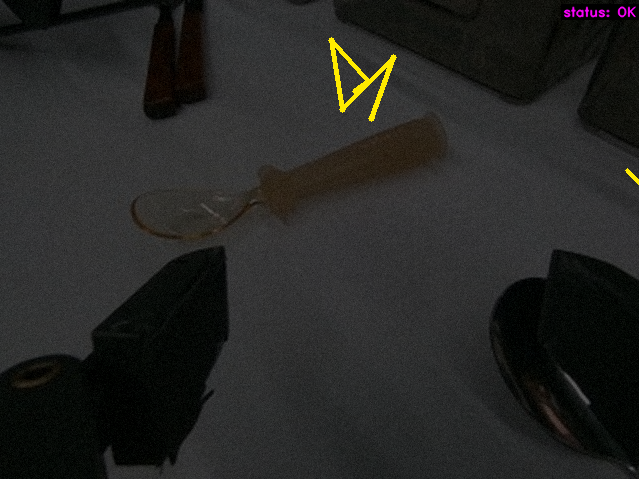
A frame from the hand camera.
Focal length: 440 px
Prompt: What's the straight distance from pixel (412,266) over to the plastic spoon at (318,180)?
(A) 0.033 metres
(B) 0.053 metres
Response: (B)

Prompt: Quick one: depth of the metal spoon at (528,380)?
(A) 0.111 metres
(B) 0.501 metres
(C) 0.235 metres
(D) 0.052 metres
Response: (A)

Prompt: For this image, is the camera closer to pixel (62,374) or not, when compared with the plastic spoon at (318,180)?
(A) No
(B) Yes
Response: (B)

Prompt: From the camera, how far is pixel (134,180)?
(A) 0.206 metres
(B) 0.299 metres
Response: (A)

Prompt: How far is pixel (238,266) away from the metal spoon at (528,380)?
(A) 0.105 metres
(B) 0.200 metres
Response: (A)

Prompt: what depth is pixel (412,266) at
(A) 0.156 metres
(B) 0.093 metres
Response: (A)

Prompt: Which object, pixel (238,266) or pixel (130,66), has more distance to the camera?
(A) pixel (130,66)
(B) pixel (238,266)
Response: (A)

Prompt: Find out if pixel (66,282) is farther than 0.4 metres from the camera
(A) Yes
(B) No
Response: (B)

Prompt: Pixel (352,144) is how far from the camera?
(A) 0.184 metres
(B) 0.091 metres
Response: (A)

